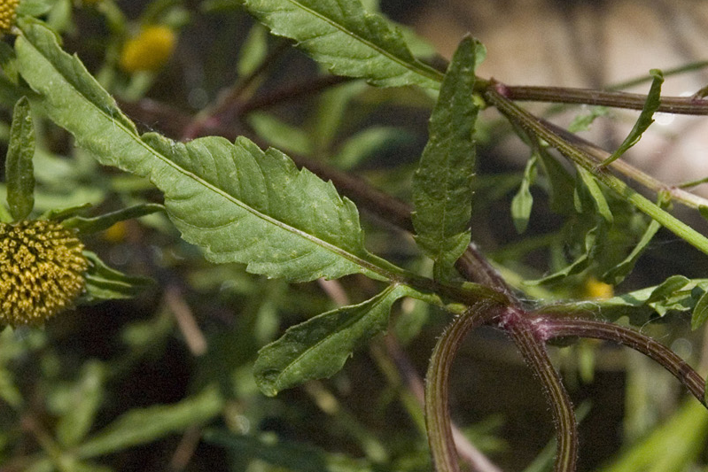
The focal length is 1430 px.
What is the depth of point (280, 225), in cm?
17.5
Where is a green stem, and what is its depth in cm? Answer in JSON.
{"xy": [607, 176], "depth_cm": 17.5}
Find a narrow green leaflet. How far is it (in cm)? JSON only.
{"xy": [208, 178], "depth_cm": 17.2}
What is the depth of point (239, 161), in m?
0.17
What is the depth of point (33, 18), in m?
0.19
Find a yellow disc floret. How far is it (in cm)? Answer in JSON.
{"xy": [22, 271], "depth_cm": 18.0}
